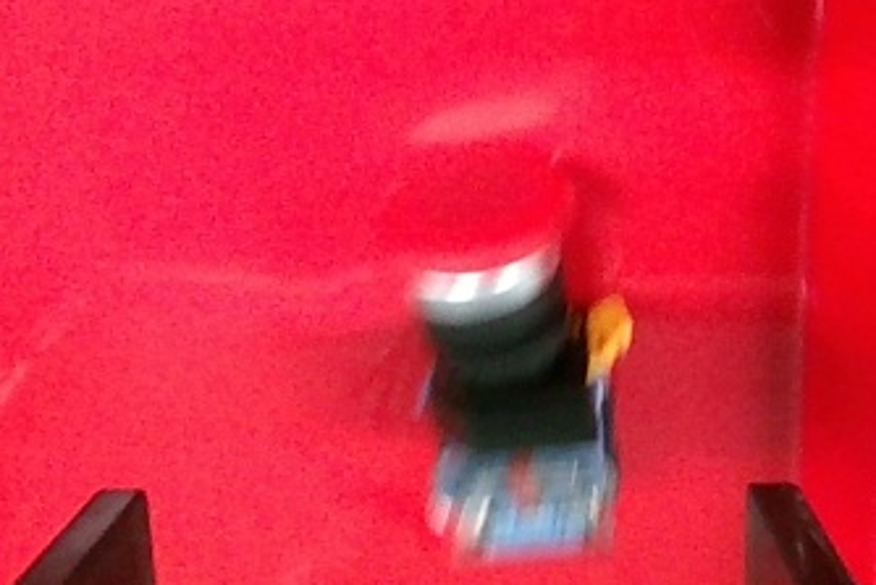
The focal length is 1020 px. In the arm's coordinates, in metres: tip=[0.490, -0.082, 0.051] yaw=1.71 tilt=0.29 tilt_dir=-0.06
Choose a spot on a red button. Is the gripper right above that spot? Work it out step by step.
Red button: at (497, 318)
Spot straight below the gripper: (471, 442)
Offset right in the image ≈ 0.006 m
Offset up in the image ≈ 0.025 m
Image right, in the arm's axes = (cos(yaw), sin(yaw)) = (cos(1.71), sin(1.71)) = (-0.139, 0.990)
Image up, in the arm's axes = (-sin(yaw), cos(yaw)) = (-0.990, -0.139)
Move = offset right × image right + offset up × image up = 0.006 × (-0.139, 0.990) + 0.025 × (-0.990, -0.139) = (-0.026, 0.002) m
Goal = tip + move = (0.490, -0.082) + (-0.026, 0.002) = (0.464, -0.080) m
Length of the move = √((-0.026)² + 0.002²) = 0.026 m
Lined up (within 0.02 m)? 0.026 ≥ 0.02, so no
